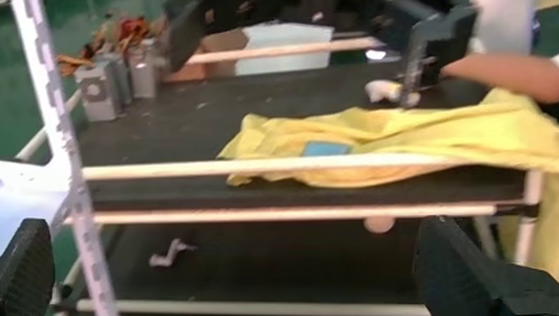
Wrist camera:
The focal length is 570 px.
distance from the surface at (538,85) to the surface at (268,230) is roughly 0.82 m
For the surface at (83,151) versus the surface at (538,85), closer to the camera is the surface at (538,85).
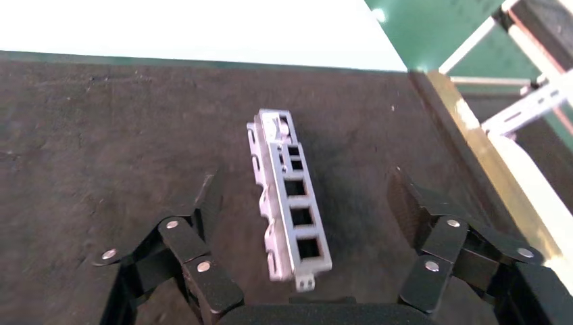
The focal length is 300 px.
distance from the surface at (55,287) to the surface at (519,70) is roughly 2.10 m
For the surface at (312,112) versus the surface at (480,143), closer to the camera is the surface at (312,112).
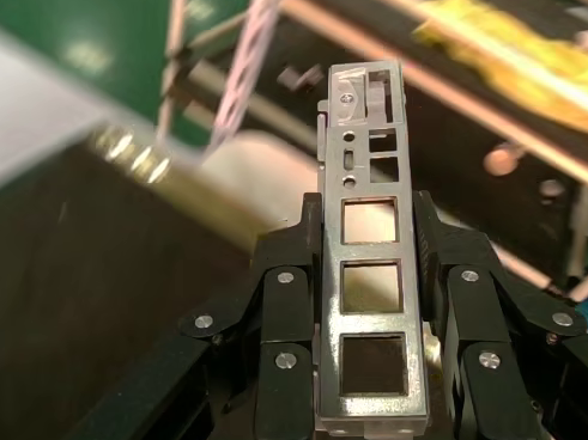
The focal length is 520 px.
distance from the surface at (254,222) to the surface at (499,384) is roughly 0.43 m
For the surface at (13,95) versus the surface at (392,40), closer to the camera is the surface at (13,95).
